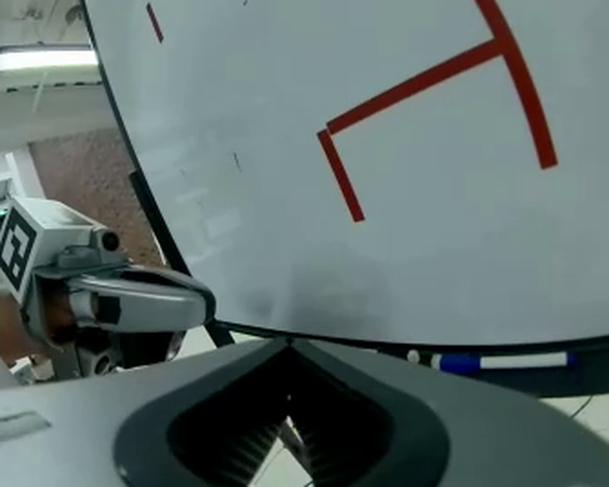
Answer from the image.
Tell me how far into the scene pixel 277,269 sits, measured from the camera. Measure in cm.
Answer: 32.0 cm from the camera.
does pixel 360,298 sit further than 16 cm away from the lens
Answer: Yes
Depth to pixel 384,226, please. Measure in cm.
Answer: 21.5 cm.
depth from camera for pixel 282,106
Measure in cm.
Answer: 21.2 cm or so.
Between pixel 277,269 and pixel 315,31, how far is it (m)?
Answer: That's roughly 0.245 m.
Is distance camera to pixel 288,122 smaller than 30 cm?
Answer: Yes
